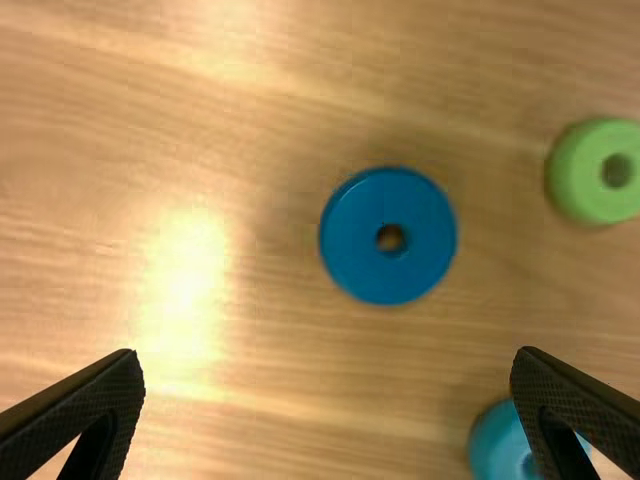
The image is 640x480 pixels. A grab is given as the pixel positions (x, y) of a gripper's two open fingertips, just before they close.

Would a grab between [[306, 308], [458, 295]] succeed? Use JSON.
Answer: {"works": false, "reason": "slips"}

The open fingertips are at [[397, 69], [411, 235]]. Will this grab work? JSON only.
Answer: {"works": false, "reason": "finger_hits_object"}

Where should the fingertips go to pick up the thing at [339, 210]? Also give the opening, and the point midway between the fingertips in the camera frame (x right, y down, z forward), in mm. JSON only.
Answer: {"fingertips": [[338, 307], [427, 157]], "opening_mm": 86, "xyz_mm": [29, -2, 194]}

